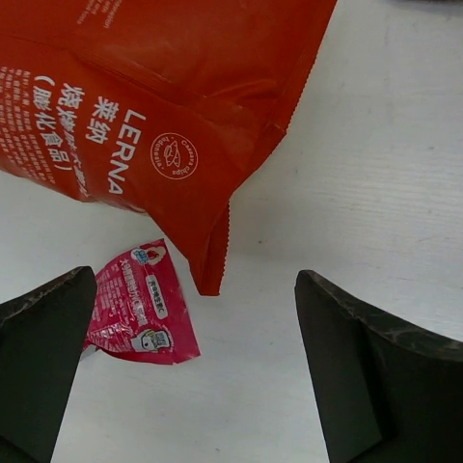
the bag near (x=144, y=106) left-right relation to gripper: Left
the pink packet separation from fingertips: 0.134 metres
